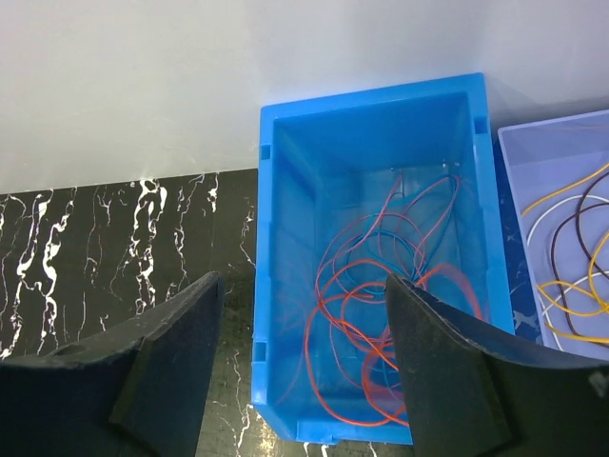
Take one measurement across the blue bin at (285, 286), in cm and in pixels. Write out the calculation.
Real size ≈ 14.9 cm
Edge pixels: (256, 259), (503, 259)
Apparent size = 503 - 256 = 247 px
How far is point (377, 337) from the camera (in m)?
0.32
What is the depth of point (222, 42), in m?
0.21
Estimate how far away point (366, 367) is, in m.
0.31
